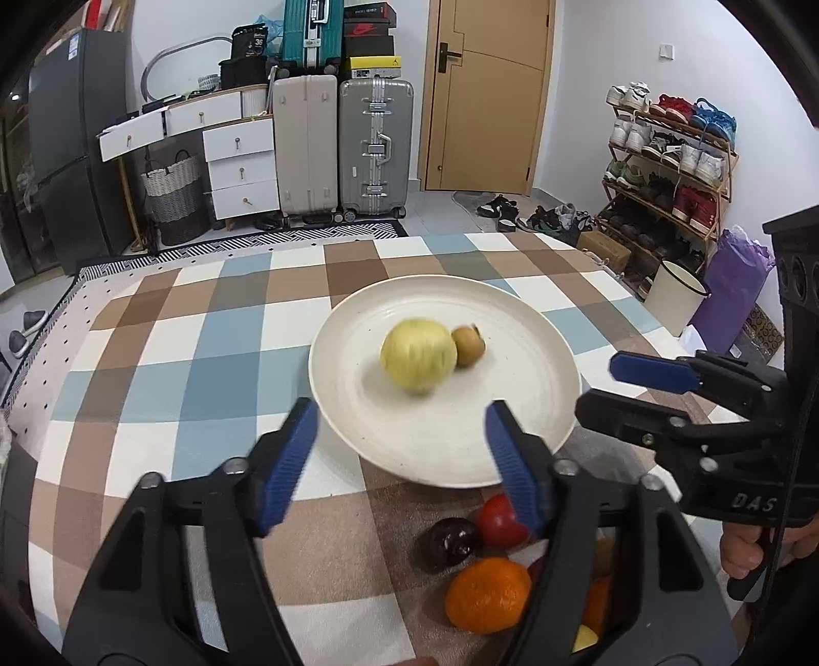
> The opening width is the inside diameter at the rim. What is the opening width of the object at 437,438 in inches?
7
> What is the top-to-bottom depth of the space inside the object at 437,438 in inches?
1
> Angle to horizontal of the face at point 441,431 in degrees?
1
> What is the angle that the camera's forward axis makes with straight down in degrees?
47
